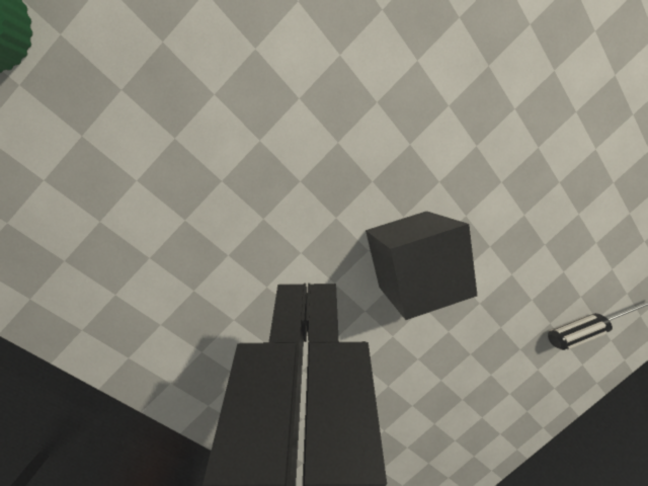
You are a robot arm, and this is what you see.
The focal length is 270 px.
Query: how much distance between gripper fingers and the screwdriver
A: 30.4 cm
B: 43.5 cm
Result: A
Query: 2 cm forward along the gripper axis — would that still leave it short of the block?
A: No
B: Yes
Result: B
Query: I want to know the distance between the gripper fingertips and the surface at 41,274.
A: 11.8 cm
B: 20.8 cm
C: 6.7 cm
D: 3.8 cm
Result: B
Query: How much more forward travel do the fingers need to be level with the surface at 610,137?
A: 15.3 cm
B: 3.6 cm
C: 5.8 cm
D: 9.4 cm
Result: A
Query: The surface at 193,244 closer than 9.3 cm to the fingertips?
A: Yes
B: No
Result: B
Query: Left or right: which way must the jaws travel to line up with the surface at 610,137?
A: right
B: left
Result: A
